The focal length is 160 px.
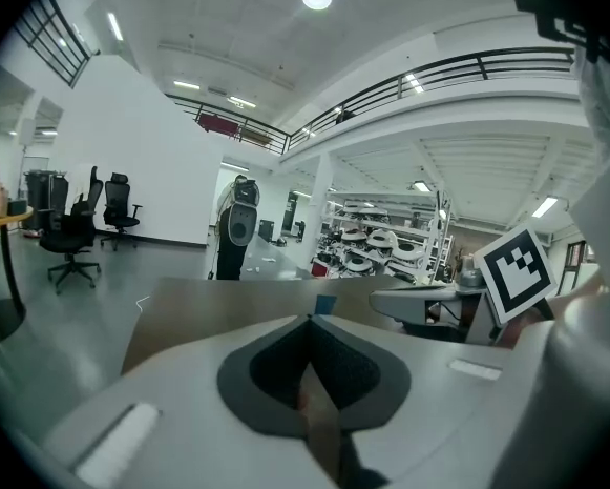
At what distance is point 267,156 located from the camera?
4349 millimetres

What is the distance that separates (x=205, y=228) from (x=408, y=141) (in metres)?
3.748

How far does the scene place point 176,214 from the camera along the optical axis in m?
2.458

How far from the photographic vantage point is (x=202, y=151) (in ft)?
7.983

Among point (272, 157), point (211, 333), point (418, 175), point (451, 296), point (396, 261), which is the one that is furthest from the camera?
point (272, 157)

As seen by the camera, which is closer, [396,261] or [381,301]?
[381,301]

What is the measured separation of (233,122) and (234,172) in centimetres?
161.4

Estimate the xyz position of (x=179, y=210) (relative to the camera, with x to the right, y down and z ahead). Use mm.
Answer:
(-2329, -606, 2466)

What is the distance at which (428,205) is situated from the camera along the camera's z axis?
1.749 meters

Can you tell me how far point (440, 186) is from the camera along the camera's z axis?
1.242 meters

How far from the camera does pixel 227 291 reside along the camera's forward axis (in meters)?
0.388

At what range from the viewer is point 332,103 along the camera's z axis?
13.728 ft

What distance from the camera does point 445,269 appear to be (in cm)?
339.2

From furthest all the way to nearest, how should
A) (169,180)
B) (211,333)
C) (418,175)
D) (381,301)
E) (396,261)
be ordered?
(418,175) → (169,180) → (396,261) → (211,333) → (381,301)

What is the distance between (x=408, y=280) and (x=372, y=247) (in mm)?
614

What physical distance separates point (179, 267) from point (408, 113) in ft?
11.885

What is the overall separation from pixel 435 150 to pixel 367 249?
2.045 metres

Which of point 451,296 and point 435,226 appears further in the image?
point 435,226

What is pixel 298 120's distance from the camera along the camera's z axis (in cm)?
557.9

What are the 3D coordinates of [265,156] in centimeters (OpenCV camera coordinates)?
(-120.9, -264.4, 432.2)

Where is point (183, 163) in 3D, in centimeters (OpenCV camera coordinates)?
(-222.3, -145.3, 228.8)

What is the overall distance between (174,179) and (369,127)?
334.8 cm
